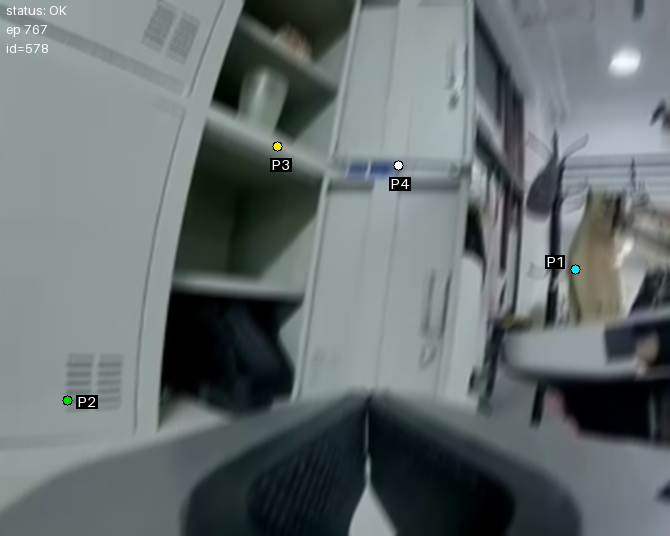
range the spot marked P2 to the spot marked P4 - 58.2 centimetres
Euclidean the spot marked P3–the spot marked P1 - 149.6 centimetres
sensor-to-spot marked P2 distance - 30.8 centimetres
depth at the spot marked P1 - 132.4 centimetres
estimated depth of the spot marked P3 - 49.5 centimetres
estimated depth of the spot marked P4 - 54.2 centimetres
